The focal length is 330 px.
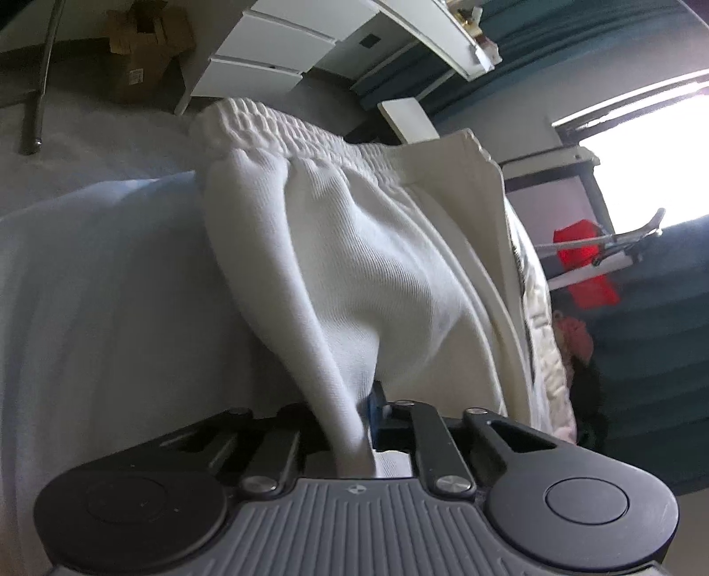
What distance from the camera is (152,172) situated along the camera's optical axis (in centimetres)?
72.3

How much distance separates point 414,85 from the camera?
4.737ft

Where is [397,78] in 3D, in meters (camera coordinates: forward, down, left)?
(1.467, -1.228, -0.201)

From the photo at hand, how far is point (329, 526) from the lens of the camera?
0.048m

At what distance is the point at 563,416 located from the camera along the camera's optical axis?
0.619 m

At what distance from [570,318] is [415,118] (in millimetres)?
1164

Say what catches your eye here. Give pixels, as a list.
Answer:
- bright window [656, 169]
- white shorts [355, 248]
- cardboard box [146, 49]

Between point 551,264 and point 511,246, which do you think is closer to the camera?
point 511,246

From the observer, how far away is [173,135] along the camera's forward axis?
0.784 m

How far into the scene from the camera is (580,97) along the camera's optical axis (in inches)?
47.63

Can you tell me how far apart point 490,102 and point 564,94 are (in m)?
0.450

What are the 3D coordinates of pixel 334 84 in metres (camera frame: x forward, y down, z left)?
(1.516, -1.218, 0.141)

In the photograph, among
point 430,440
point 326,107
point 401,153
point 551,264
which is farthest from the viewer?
point 326,107

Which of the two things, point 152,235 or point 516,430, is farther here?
point 152,235

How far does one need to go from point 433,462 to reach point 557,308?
1.705 meters

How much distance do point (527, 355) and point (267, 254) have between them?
13.41 inches

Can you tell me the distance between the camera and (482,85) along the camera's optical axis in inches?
52.60

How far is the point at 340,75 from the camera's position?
4.922 feet
